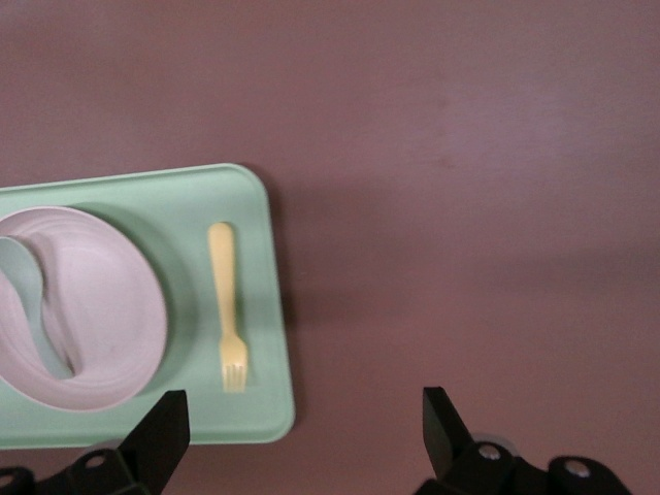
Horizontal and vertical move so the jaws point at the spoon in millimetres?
276 mm to the left, 21 mm up
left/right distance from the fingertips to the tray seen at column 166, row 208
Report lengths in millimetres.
136 mm to the left
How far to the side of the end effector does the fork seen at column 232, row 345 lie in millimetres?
81 mm to the left
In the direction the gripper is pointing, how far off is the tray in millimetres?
~203 mm
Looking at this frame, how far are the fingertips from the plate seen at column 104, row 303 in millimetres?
~300 mm
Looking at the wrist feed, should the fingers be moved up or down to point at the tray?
up
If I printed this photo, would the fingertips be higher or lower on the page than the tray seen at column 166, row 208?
lower
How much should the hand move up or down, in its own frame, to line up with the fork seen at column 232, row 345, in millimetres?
54 mm down
